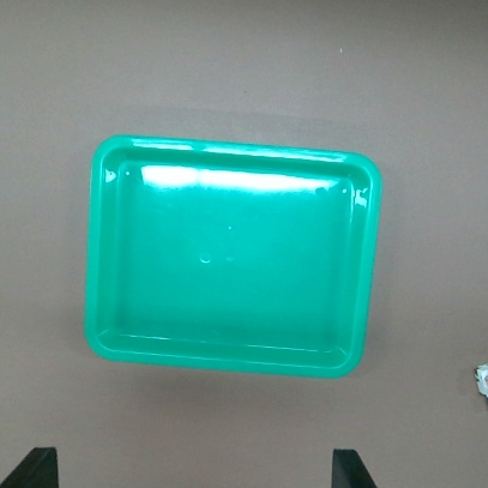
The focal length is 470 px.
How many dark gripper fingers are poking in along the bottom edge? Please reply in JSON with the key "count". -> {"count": 2}
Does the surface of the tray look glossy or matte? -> Glossy, with bright reflections
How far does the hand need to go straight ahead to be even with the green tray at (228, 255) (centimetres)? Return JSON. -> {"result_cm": 41.1}
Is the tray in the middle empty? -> Yes, there is nothing inside the tray.
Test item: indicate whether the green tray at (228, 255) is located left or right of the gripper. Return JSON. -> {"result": "right"}
